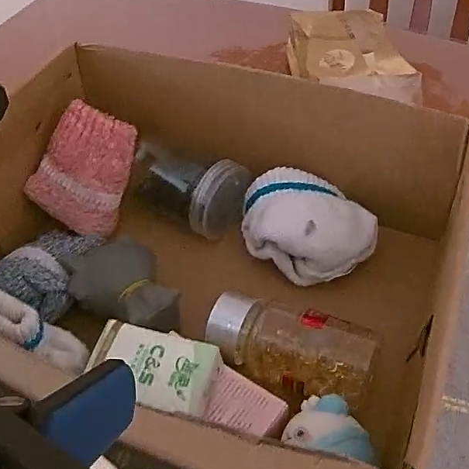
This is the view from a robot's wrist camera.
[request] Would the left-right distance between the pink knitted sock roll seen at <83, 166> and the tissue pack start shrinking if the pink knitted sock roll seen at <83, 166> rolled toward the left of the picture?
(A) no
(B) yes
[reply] A
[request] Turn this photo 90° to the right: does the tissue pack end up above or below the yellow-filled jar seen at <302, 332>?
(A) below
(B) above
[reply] B
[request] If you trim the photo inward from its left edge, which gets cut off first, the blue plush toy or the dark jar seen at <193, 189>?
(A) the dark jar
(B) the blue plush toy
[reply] A
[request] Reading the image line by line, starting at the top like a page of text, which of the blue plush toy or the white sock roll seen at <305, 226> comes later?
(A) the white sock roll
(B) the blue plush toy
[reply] B
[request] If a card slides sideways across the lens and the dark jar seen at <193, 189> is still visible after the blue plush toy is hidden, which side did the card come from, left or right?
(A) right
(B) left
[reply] A
